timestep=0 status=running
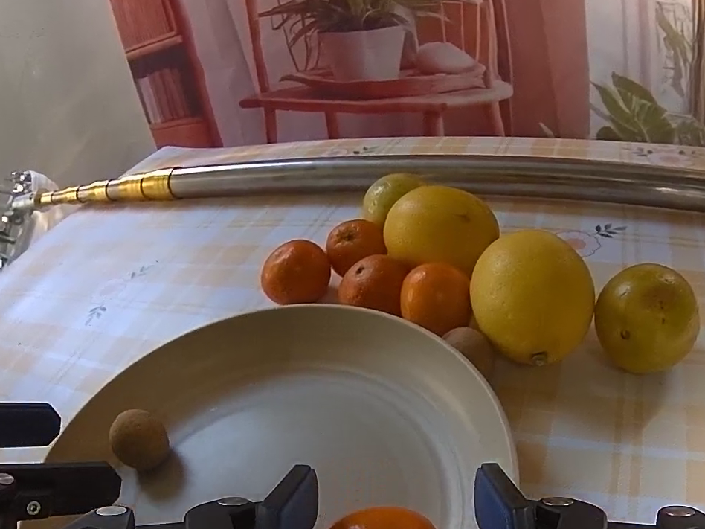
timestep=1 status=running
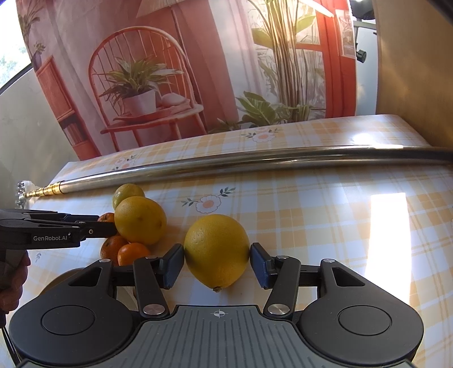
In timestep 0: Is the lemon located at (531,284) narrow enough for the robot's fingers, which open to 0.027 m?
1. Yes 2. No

2. No

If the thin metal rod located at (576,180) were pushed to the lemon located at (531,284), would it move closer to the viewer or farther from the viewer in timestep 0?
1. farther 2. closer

2. closer

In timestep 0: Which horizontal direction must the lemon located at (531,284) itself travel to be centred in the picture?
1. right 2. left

2. left

